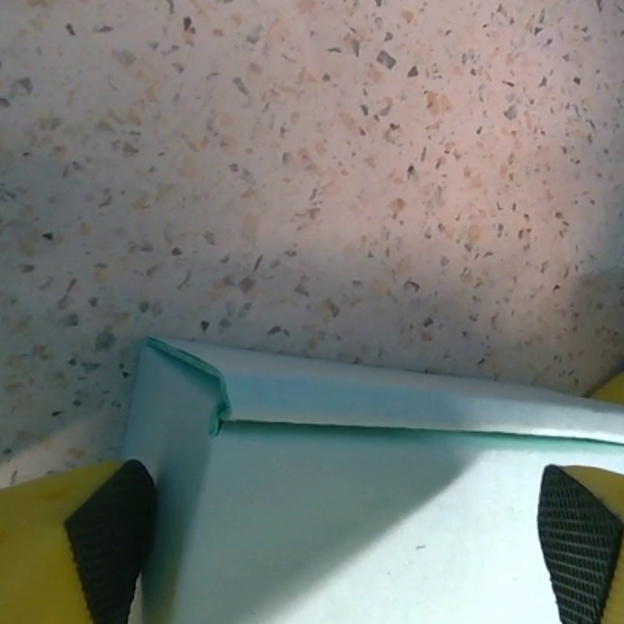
Prompt: Exercise: find the lateral displacement from the fingertips to the box at pixel (369, 523). In centimetres, please.
Response: right 0.4

